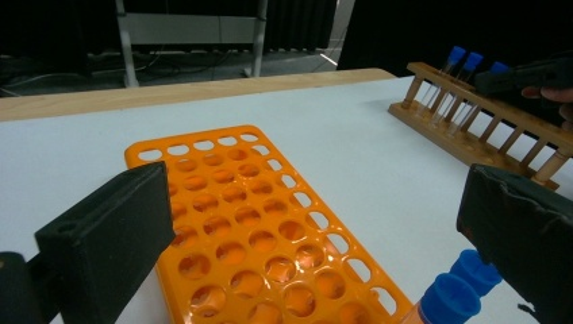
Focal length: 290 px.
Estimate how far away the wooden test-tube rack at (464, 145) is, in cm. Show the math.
Real size ≈ 8.9 cm
Edges: (465, 163), (494, 101)
Size in the image = √((494 - 465)² + (163 - 101)²) = 68 px
Distance from the camera = focal length × real size / size in the image = 290 × 8.9 / 68 = 38.0 cm
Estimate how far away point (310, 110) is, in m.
0.451
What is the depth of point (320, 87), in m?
0.582
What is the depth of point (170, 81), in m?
1.757
